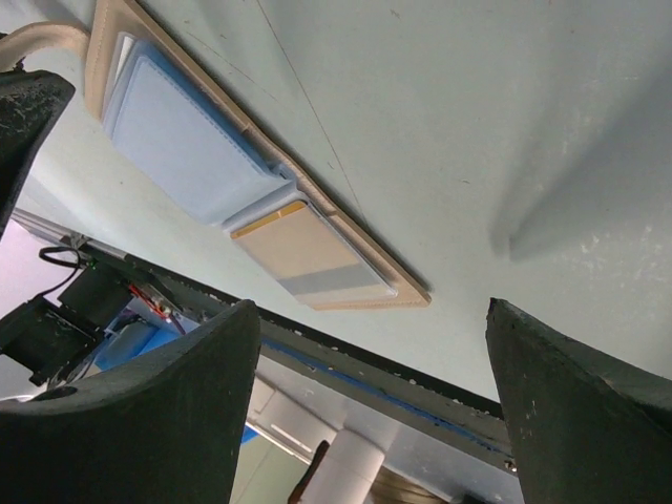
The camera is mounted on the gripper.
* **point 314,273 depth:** 22 cm.
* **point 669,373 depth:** 14 cm.
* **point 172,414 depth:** 9 cm.
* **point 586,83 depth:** 9 cm.
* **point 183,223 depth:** 30 cm.
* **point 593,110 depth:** 9 cm.
